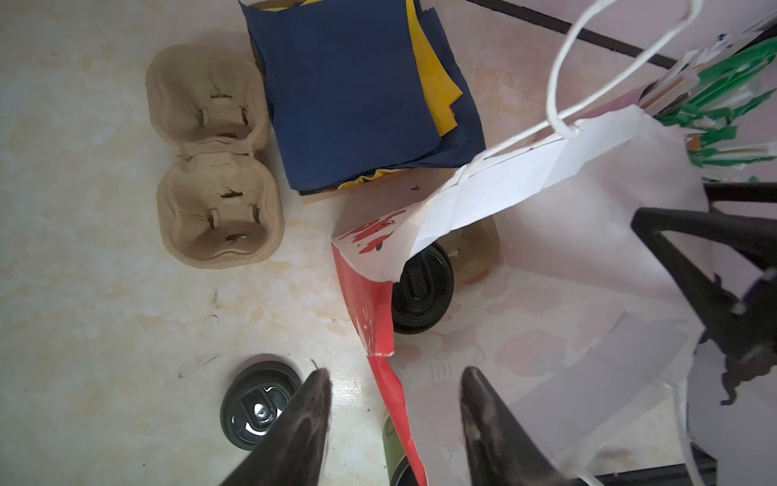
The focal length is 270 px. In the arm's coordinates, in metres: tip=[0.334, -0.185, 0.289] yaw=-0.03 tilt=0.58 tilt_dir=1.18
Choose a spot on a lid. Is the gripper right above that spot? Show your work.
Lid: at (422, 294)
Going straight down, the gripper lands at: (341, 288)
Gap right in the image ≈ 0.064 m
Gap up in the image ≈ 0.009 m, after correcting for the viewing angle (in raw pixels, the point is below the landing spot)
Image right, in the arm's axes = (cos(yaw), sin(yaw)) = (cos(-0.03), sin(-0.03)) = (1.000, -0.030)
Image up, in the arm's axes = (-sin(yaw), cos(yaw)) = (0.030, 1.000)
Move = gap right · image right + gap up · image up = 0.064 · (1.000, -0.030) + 0.009 · (0.030, 1.000) = (0.064, 0.007) m
Target = tip + move = (0.334, -0.185) + (0.064, 0.007) = (0.398, -0.178) m
Length of the move = √(0.064² + 0.007²) = 0.064 m
Lined up (within 0.02 m)? 0.064 ≥ 0.02, so no
